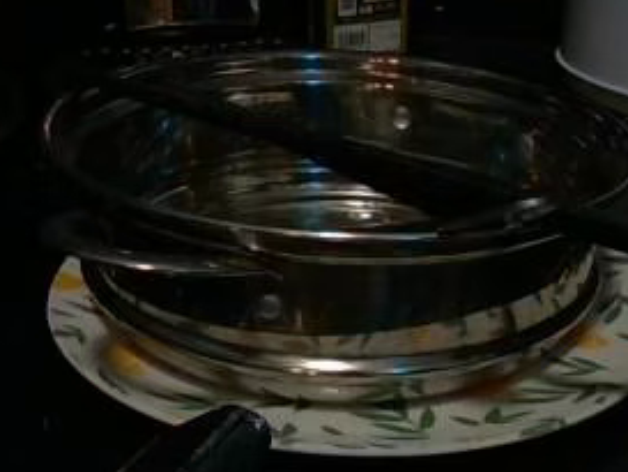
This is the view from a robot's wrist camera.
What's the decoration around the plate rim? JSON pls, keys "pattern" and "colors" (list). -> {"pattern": "leafy floral", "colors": ["green", "yellow-orange"]}
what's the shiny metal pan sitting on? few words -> a light patterned plate
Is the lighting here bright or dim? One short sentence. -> It's dim, with most of the background nearly black.
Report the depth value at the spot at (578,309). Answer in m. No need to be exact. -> 0.26
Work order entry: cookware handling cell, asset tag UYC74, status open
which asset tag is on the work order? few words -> UYC74
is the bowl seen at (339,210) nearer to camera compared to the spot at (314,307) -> Nope.
